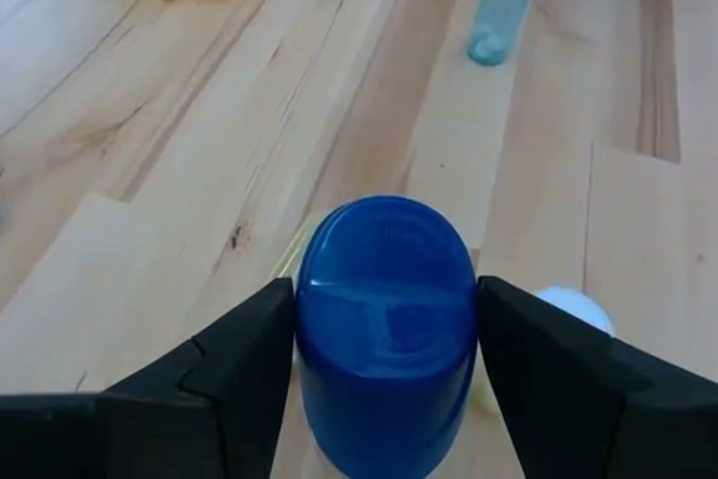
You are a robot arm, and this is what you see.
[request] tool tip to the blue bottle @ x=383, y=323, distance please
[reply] 1.7cm.
